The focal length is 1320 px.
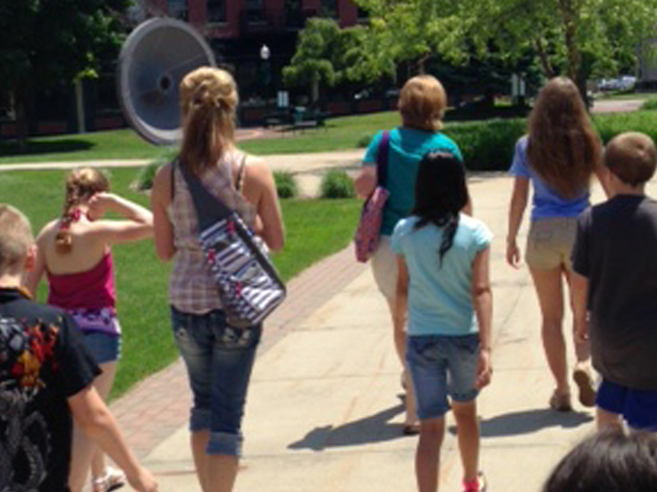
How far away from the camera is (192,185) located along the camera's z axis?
5.00 meters

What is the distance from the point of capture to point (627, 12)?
25.1m

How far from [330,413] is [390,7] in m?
27.6

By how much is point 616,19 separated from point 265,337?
56.8ft

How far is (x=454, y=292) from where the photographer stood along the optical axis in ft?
16.8

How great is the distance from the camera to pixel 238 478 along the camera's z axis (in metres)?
6.37

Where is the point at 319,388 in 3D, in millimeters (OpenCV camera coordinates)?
(-54, 875, 8089)

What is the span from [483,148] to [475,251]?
18.8 metres

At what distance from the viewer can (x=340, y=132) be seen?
145 ft

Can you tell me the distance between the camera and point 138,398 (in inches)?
324

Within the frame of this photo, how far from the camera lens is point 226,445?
16.7ft

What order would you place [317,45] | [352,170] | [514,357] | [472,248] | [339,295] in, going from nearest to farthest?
[472,248] → [514,357] → [339,295] → [352,170] → [317,45]

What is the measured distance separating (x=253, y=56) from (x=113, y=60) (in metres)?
12.2

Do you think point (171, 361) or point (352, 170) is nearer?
point (171, 361)

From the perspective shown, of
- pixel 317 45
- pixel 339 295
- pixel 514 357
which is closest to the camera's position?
pixel 514 357

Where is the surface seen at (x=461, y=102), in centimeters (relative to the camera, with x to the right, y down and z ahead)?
(620, -670, 6125)

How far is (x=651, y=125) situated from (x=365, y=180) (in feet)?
62.1

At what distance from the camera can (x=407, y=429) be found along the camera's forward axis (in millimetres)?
6822

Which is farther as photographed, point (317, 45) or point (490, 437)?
point (317, 45)

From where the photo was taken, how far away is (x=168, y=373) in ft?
29.2

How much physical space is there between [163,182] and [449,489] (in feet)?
6.45

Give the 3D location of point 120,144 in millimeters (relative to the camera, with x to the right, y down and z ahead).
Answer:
(-7621, -3731, 48398)

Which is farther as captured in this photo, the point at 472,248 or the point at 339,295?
the point at 339,295
